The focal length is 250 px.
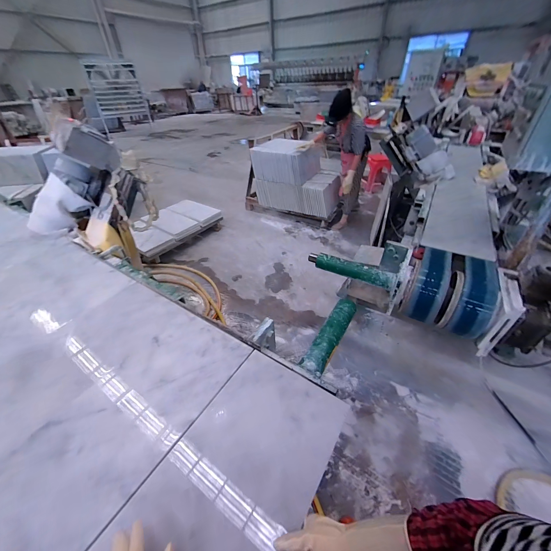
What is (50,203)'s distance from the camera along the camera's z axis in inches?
49.28

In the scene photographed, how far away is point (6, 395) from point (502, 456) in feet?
6.30

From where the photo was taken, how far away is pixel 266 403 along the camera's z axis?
63.7 cm

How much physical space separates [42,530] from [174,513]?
239mm

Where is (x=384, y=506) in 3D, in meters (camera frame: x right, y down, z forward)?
(0.450, 0.951, 1.031)

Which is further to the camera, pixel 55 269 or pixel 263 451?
pixel 55 269

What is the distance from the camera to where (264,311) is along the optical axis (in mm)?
1906

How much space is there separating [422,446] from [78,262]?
6.035 feet

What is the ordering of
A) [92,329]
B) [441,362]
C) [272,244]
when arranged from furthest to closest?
[272,244] > [441,362] > [92,329]

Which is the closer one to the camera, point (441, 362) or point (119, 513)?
point (119, 513)

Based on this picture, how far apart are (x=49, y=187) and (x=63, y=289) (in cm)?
58.9

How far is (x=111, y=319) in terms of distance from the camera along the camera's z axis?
857 millimetres

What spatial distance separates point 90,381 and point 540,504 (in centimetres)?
174.8

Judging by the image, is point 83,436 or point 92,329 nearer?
point 83,436

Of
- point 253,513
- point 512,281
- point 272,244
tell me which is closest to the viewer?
point 253,513

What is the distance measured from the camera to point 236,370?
70.8 centimetres

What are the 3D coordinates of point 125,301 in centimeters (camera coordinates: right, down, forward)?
(-55.0, 9.4, 91.9)

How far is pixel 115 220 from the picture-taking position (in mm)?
1298

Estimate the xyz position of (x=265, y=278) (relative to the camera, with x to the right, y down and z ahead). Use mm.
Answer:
(-88, 31, 2191)

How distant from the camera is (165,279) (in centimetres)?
209.8

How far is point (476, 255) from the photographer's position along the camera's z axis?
1312 millimetres

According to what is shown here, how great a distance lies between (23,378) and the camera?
0.70 m

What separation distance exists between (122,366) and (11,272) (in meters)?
0.88
